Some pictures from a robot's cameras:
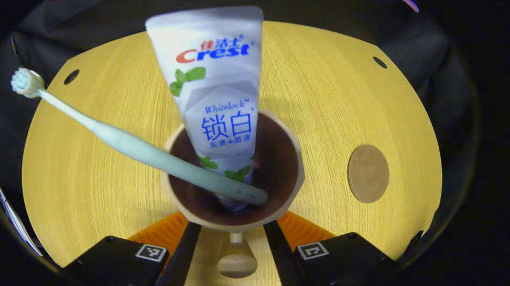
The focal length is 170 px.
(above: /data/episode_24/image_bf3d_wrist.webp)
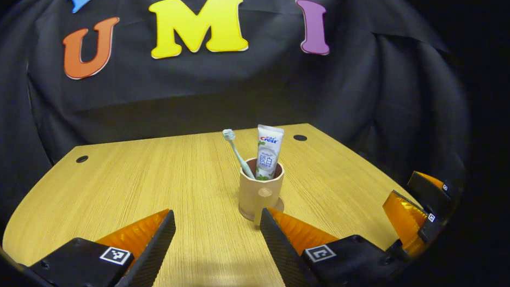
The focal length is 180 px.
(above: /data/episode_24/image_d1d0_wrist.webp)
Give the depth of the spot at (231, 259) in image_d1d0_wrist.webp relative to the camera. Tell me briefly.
About 22.9 cm.
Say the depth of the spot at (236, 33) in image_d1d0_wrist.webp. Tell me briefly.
45.7 cm.
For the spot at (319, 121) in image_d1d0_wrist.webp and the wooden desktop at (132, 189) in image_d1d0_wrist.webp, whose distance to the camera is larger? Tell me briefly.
The spot at (319, 121) in image_d1d0_wrist.webp, by depth.
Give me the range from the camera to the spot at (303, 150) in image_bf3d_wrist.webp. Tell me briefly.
The camera is 20.0 cm from the spot at (303, 150) in image_bf3d_wrist.webp.
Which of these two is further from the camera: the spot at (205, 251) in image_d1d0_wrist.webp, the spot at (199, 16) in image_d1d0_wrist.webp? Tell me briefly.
The spot at (199, 16) in image_d1d0_wrist.webp, by depth.
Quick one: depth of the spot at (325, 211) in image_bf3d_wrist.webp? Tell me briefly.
Close to 17.6 cm.
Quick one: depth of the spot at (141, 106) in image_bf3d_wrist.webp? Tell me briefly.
It's 19.1 cm away.
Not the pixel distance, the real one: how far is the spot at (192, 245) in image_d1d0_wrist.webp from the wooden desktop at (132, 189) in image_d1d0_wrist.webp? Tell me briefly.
Around 23.1 cm.
